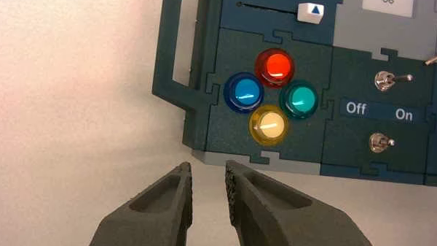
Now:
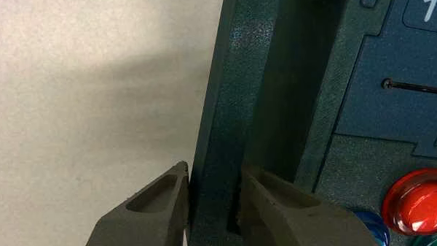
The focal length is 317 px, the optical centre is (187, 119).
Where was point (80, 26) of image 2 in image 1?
[95, 24]
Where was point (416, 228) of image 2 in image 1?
[274, 77]
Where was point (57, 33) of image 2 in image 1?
[82, 28]
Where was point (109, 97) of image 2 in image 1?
[110, 64]
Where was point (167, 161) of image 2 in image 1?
[145, 107]
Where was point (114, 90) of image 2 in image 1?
[113, 60]
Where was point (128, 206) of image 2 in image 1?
on the gripper
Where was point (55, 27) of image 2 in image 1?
[82, 25]
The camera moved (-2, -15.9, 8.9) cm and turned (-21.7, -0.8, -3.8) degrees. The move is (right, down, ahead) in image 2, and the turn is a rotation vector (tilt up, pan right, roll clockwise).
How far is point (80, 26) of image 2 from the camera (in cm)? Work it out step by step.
Match in image 1: (95, 24)
Lens distortion: small
Corrected for the turn = (95, 24) rotated by (21.7, 0.8, 3.8) degrees = (92, -139)
Parallax in y = -139 − 26 = -165 px
Pixels from centre = -139 − 119 = -258 px
Depth = (focal length × move down − pixels from centre × move ahead) / parallax = (317 × (-15.9) − (-258) × 8.9) / (-165) = (-5040.3 − (-2296.2)) / (-165) = -2744.1 / (-165) = 16.6 cm
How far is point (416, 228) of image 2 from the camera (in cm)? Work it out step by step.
Match in image 1: (274, 77)
Lens distortion: small
Corrected for the turn = (274, 77) rotated by (21.7, 0.8, 3.8) degrees = (298, -52)
Parallax in y = -52 − 228 = -280 px
Pixels from centre = -52 − 119 = -171 px
Depth = (focal length × move down − pixels from centre × move ahead) / parallax = (317 × (-15.9) − (-171) × 8.9) / (-280) = (-5040.3 − (-1521.9)) / (-280) = -3518.4 / (-280) = 12.6 cm
